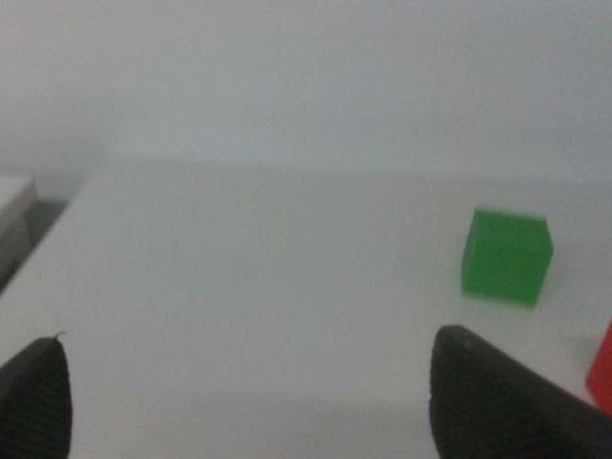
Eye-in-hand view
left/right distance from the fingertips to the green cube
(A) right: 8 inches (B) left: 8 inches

A

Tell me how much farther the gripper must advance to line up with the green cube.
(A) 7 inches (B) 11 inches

B

